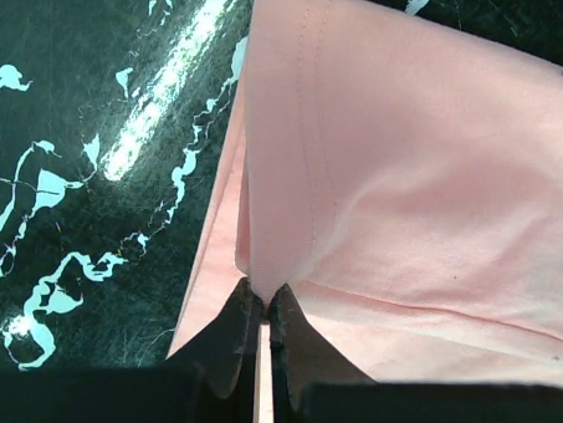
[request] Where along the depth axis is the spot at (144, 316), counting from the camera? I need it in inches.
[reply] That's 9.5 inches.
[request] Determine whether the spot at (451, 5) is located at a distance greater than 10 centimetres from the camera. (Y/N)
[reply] Y
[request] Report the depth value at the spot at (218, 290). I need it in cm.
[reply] Estimated at 23.1 centimetres.
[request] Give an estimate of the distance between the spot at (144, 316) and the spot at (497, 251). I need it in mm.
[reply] About 169 millimetres.
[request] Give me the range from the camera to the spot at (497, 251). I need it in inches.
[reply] I'd say 8.3 inches.
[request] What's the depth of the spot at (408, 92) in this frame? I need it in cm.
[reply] Close to 18.3 centimetres.
